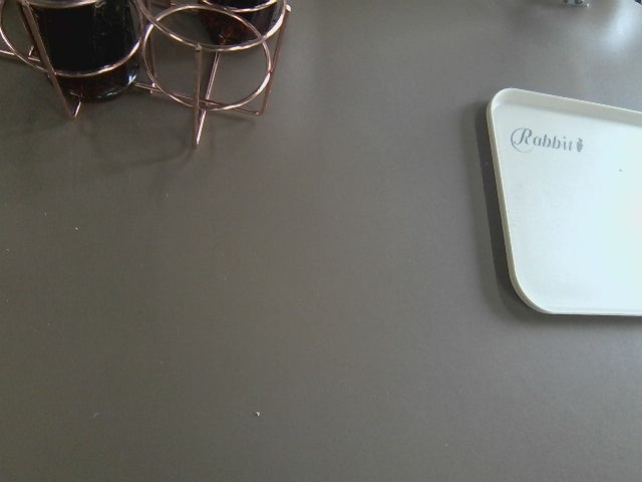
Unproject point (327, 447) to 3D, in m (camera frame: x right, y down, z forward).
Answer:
(0.004, 0.140, 0.320)

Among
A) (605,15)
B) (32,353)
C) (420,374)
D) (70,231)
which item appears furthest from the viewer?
(605,15)

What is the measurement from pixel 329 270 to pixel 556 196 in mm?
243

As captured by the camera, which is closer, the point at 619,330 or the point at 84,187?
the point at 84,187

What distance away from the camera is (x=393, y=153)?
0.409 m

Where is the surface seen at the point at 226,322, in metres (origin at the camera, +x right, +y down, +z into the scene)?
(-0.067, 0.055, 0.327)

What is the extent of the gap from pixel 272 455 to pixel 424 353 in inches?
5.32

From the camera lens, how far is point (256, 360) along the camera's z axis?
1.065ft

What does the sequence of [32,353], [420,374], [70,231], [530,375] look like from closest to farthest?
[32,353]
[70,231]
[420,374]
[530,375]

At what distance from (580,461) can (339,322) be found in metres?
0.224

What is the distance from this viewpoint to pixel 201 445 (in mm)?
299

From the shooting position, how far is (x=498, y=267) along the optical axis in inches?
15.86

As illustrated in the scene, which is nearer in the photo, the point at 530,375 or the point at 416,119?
the point at 530,375

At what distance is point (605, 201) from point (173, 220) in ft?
1.337

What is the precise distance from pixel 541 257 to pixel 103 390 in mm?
365

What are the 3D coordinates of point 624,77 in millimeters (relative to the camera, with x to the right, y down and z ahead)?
(345, -189, 529)

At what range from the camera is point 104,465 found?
282 millimetres

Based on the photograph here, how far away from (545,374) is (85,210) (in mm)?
376

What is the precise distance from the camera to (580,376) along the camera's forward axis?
0.392 meters

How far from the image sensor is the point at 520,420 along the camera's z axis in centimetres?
36.5

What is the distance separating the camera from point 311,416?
12.73 inches

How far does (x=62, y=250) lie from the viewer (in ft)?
1.023
